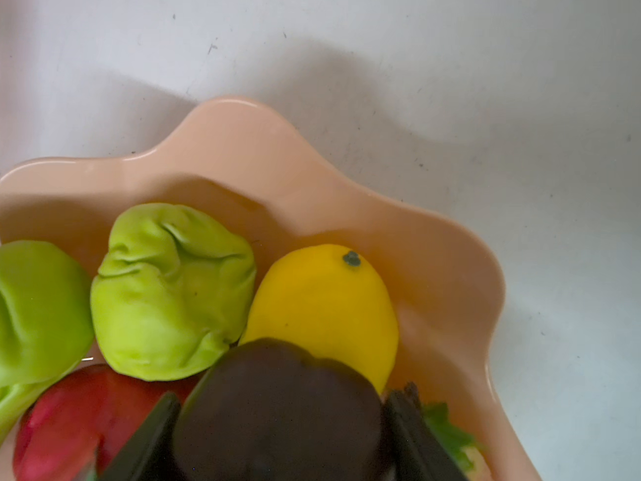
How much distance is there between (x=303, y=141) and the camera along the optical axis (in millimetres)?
125

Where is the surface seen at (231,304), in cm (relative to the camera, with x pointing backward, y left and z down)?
(-12.5, 3.4, 2.3)

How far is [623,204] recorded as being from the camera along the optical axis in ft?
0.599

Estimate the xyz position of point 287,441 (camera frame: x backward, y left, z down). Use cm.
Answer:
(-7.3, 0.8, 4.0)

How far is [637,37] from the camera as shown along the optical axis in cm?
17.5

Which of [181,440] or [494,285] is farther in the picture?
[494,285]

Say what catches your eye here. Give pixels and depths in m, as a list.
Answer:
- dark purple ball (278, 445): 0.072 m
- green pear (169, 288): 0.107 m
- peach-pink bowl (307, 154): 0.127 m

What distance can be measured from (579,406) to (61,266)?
0.825ft

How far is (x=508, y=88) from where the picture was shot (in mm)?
177

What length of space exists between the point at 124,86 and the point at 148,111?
0.020m

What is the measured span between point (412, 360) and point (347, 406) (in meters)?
0.076

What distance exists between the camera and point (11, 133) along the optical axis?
0.179 meters

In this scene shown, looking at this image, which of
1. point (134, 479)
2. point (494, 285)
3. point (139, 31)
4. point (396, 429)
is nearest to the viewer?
point (134, 479)

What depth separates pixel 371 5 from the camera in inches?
6.79

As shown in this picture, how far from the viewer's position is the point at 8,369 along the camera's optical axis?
9.6cm

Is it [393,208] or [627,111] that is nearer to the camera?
[393,208]

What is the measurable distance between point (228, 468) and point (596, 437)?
0.684 ft

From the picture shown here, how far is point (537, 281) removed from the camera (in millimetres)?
186
